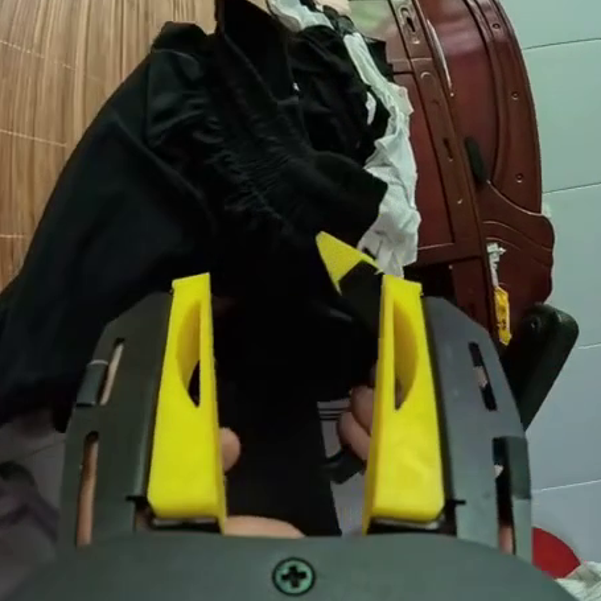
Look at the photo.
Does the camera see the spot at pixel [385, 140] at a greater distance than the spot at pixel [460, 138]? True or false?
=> false
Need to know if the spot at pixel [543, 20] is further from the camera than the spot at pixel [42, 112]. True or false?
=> true
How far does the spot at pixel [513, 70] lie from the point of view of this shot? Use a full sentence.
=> Seen from the camera, the spot at pixel [513, 70] lies at a depth of 1.81 meters.
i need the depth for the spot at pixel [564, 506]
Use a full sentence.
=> The picture puts the spot at pixel [564, 506] at a depth of 1.99 meters.
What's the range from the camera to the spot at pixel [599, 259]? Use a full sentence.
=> The z-distance from the camera to the spot at pixel [599, 259] is 1.86 meters.
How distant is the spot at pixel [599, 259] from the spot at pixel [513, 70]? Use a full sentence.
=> The distance separating the spot at pixel [513, 70] and the spot at pixel [599, 259] is roughly 1.27 meters.
